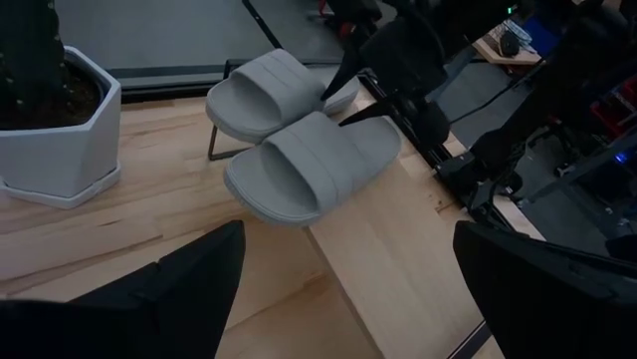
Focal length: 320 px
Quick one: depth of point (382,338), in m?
Approx. 0.309 metres

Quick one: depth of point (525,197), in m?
Approx. 2.527 metres

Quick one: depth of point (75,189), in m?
Approx. 0.377 metres

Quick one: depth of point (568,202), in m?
Approx. 2.784 metres

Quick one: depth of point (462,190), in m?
Approx. 0.729 metres

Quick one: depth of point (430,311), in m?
Approx. 0.351 metres

